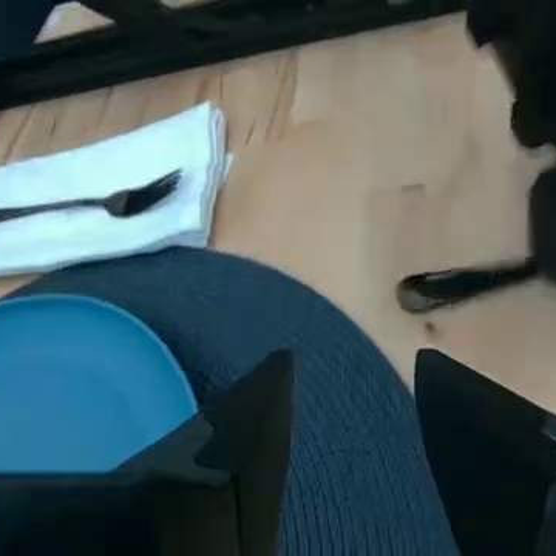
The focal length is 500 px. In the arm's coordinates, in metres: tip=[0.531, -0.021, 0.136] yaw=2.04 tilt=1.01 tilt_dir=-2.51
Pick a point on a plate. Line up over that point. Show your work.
Plate: at (44, 388)
Where the gripper would land: (406, 500)
Gap right in the image ≈ -0.197 m
Gap up in the image ≈ 0.070 m
Image right, in the arm's axes = (cos(yaw), sin(yaw)) = (cos(2.04), sin(2.04)) = (-0.452, 0.892)
Image up, in the arm's axes = (-sin(yaw), cos(yaw)) = (-0.892, -0.452)
Move = gap right × image right + gap up × image up = -0.197 × (-0.452, 0.892) + 0.070 × (-0.892, -0.452) = (0.027, -0.207) m
Goal = tip + move = (0.531, -0.021) + (0.027, -0.207) = (0.558, -0.228) m
Length of the move = √(0.027² + (-0.207)²) = 0.209 m
Lined up to begin with (within 0.02 m)? 0.209 ≥ 0.02, so no
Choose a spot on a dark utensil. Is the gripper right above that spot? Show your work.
Dark utensil: at (128, 201)
Where the gripper would land: (406, 500)
Gap right in the image ≈ -0.163 m
Gap up in the image ≈ 0.199 m
Image right, in the arm's axes = (cos(yaw), sin(yaw)) = (cos(2.04), sin(2.04)) = (-0.452, 0.892)
Image up, in the arm's axes = (-sin(yaw), cos(yaw)) = (-0.892, -0.452)
Move = gap right × image right + gap up × image up = -0.163 × (-0.452, 0.892) + 0.199 × (-0.892, -0.452) = (-0.104, -0.235) m
Goal = tip + move = (0.531, -0.021) + (-0.104, -0.235) = (0.427, -0.256) m
Length of the move = √((-0.104)² + (-0.235)²) = 0.257 m
Lined up (within 0.02 m)? 0.257 ≥ 0.02, so no
